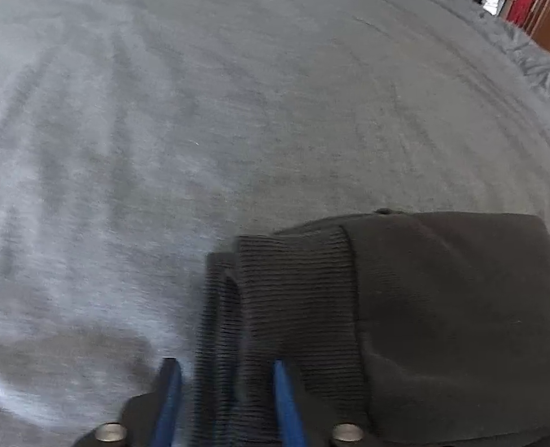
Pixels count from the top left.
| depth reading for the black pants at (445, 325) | 0.125 m |
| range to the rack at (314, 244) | no rack visible |
